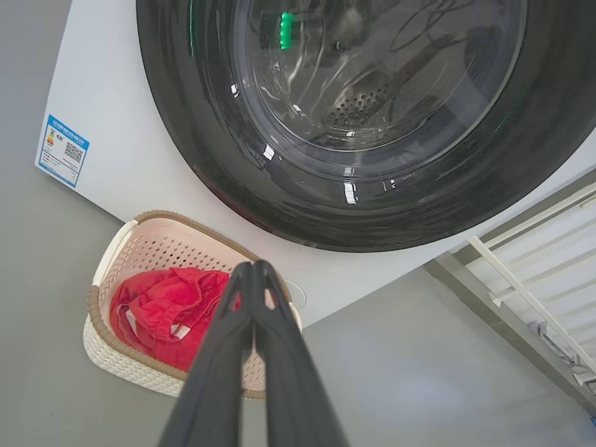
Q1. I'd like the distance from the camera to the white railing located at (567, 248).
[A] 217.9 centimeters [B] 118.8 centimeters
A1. [B]

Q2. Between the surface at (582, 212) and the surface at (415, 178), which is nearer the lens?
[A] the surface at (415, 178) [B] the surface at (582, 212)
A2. [A]

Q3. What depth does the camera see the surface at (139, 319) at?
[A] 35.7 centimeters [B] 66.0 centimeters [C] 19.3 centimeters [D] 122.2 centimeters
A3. [A]

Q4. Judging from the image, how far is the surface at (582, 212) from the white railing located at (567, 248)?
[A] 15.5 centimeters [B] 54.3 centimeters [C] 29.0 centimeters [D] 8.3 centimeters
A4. [A]

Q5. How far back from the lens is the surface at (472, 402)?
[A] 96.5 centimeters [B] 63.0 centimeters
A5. [A]

